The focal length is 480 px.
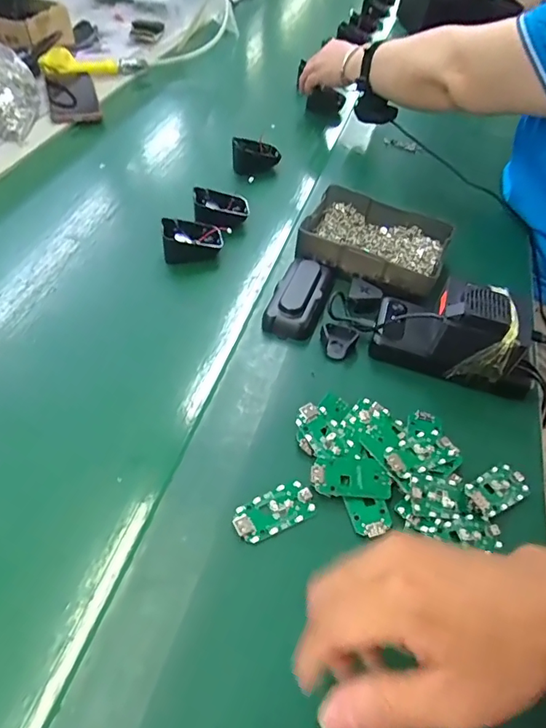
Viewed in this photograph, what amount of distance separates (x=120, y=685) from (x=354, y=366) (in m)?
0.313

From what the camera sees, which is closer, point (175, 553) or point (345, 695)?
point (345, 695)

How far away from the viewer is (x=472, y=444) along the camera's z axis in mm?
421

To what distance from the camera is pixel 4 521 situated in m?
0.474

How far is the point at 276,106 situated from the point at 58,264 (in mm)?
921

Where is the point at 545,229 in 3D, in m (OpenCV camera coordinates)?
(0.360, -0.178, 0.640)

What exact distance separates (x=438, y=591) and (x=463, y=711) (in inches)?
1.95

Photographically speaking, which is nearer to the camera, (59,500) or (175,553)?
(175,553)

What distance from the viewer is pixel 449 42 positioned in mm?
541

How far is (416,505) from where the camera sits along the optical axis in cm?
37.0

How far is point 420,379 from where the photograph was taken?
0.470m

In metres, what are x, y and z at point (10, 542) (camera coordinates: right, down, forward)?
(-0.255, 0.174, 0.471)

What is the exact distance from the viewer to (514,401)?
46.4 cm

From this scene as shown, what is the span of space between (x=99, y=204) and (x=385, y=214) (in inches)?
14.24

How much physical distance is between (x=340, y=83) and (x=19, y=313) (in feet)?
1.944

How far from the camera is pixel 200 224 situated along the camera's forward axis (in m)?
0.570

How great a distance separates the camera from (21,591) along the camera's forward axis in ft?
1.513

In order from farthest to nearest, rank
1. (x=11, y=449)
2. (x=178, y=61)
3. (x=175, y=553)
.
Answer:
(x=178, y=61) > (x=11, y=449) > (x=175, y=553)

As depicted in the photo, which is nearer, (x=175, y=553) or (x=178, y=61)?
(x=175, y=553)

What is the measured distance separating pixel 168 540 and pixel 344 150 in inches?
24.81

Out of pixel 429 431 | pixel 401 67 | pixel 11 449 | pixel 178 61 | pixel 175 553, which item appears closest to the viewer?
pixel 175 553

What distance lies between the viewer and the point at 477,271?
0.713 meters

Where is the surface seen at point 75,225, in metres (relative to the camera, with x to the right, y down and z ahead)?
(-0.243, -0.170, 0.597)
